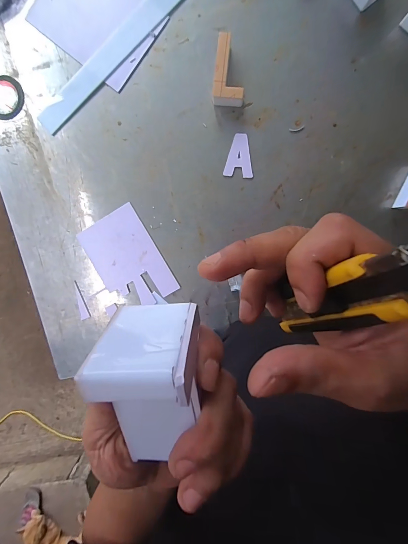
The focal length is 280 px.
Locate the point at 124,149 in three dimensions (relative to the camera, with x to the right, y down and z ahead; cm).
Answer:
(-16.6, -25.8, 55.9)

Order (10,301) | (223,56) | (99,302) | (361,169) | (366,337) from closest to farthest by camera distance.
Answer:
(366,337), (223,56), (361,169), (99,302), (10,301)

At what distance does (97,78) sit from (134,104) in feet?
0.302

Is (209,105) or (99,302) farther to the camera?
(99,302)

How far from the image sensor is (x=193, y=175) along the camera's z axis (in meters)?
0.559

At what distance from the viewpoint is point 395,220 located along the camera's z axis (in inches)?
21.55

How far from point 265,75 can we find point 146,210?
35.0 centimetres

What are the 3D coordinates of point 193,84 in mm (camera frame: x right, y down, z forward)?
(-21, -378, 533)

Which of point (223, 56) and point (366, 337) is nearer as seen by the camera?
point (366, 337)

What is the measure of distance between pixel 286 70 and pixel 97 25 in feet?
1.281

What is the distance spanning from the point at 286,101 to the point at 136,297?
49.7 cm

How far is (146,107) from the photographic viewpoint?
0.541 meters

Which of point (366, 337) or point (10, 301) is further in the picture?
point (10, 301)

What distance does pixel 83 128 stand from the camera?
1.835ft

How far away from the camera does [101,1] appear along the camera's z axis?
1.677 ft

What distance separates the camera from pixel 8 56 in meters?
0.546

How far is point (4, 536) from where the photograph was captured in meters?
1.647

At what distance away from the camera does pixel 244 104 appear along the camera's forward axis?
0.530 metres

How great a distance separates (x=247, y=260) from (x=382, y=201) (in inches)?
20.98

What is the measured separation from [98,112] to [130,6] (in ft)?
0.699

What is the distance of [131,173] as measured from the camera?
1.863ft

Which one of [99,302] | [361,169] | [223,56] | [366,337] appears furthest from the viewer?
[99,302]

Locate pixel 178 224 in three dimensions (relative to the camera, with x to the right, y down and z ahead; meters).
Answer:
(-0.054, -0.102, 0.577)
